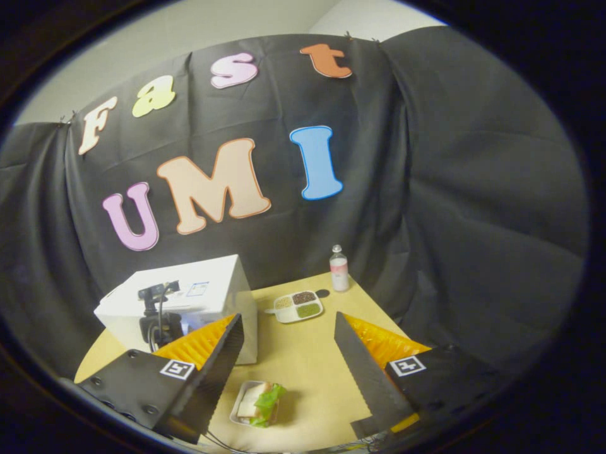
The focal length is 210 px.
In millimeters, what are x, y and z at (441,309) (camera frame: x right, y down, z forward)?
(691, 449, 738)

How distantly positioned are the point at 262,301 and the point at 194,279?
0.322m

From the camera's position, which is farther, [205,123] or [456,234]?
[456,234]

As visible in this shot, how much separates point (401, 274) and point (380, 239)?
0.819 ft

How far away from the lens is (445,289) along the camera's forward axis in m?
0.715

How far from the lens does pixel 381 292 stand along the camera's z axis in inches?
36.23

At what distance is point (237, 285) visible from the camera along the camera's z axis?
1.551 ft

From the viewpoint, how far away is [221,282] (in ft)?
1.386

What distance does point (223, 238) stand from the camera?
2.270ft

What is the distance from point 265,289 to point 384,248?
563 mm

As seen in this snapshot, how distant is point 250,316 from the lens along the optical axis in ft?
1.642

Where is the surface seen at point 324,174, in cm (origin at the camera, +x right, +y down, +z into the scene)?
(8.0, -21.4, 70.2)

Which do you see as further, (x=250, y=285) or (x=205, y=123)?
(x=250, y=285)

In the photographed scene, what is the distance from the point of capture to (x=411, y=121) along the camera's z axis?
2.178 feet

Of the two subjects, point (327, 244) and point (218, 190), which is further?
point (327, 244)

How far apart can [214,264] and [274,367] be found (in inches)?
14.28

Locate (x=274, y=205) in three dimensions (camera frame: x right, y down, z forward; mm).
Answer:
(-100, -84, 700)

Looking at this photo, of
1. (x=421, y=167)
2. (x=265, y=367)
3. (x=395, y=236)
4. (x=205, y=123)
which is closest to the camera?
(x=265, y=367)

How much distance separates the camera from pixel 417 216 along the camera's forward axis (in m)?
0.785

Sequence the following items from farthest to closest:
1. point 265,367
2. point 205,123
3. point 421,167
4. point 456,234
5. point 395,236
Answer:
point 395,236 → point 421,167 → point 456,234 → point 205,123 → point 265,367

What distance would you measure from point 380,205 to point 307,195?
0.324 metres

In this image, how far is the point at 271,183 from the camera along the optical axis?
26.48 inches

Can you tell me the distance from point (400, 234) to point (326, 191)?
436 mm
